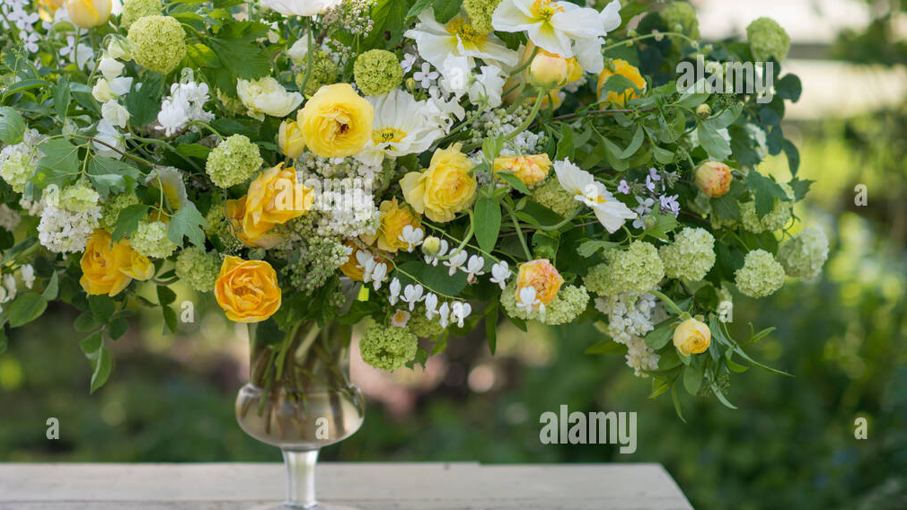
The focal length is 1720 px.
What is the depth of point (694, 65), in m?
1.539
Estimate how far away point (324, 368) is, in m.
1.571
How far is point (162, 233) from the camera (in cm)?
134.4
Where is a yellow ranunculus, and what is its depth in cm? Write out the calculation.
Position in the image: (273, 201)
Endpoints: (242, 232), (296, 178)
Size in the image = √((296 − 242)² + (232 − 178)²) = 76 px
True size ≈ 5.9 cm
Distance from the camera = focal length × true size ÷ size in the image = 1720 × 5.9 ÷ 76 = 133.5 cm
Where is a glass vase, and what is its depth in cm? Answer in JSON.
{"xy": [300, 419], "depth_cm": 155.7}
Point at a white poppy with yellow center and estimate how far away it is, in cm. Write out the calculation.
Position in the image: (458, 43)
Endpoints: (405, 32), (521, 57)
Size in the image = √((521 − 405)² + (57 − 32)²) = 119 px
True size ≈ 9.6 cm
Distance from the camera = focal length × true size ÷ size in the image = 1720 × 9.6 ÷ 119 = 138.8 cm
